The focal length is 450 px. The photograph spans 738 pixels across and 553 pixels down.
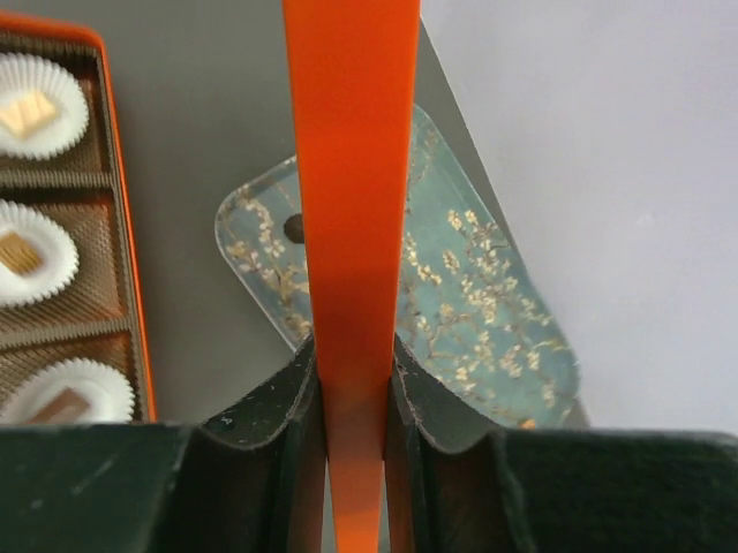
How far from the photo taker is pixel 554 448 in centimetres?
3.3

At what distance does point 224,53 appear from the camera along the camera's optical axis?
432 mm

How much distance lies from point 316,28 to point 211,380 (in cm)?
36.0

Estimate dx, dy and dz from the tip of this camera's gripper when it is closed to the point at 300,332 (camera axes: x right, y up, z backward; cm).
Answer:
(-6.0, -2.8, -27.3)

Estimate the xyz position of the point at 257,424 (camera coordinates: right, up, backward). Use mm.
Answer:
(-19, -24, -76)

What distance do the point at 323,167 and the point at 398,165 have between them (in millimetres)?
12

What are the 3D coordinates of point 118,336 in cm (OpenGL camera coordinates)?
(-18.3, -4.1, -32.7)

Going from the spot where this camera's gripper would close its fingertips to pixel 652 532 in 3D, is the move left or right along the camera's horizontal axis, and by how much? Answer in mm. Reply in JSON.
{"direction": "right", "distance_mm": 22}

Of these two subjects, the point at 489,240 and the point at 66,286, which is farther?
the point at 489,240

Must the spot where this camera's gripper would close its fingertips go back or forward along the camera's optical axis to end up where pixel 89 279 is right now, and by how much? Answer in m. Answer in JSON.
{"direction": "forward", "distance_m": 0.184}

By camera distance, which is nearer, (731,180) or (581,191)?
(731,180)

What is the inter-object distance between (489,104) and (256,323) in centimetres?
39.8

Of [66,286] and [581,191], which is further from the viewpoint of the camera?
[581,191]

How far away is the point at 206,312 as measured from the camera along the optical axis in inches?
15.13

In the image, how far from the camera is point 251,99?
439 millimetres

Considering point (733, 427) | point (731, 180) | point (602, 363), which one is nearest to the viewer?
point (731, 180)

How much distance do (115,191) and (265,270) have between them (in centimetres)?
14.0

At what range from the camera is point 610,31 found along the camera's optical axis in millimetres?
438

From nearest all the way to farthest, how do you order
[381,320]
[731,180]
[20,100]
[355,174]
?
[355,174] → [381,320] → [20,100] → [731,180]

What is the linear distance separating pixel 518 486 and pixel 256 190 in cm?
41.8

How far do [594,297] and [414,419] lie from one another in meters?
0.553

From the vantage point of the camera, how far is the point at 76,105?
0.332m

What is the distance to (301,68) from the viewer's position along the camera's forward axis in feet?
0.208

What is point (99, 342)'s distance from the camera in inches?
12.93

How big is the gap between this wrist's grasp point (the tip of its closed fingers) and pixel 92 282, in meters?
0.274

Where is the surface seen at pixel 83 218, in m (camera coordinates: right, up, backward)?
(-0.214, 0.047, -0.336)

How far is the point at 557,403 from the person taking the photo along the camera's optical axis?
0.593 m
